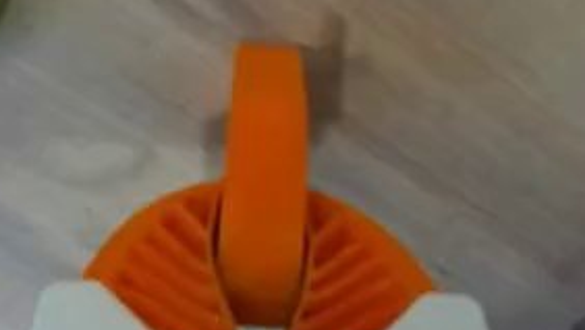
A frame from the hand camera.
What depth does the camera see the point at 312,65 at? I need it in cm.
~24.4 cm
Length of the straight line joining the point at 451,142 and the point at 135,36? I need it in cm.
~10.8 cm
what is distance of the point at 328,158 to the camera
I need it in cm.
~25.7 cm
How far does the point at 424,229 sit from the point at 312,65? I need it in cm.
~7.1 cm
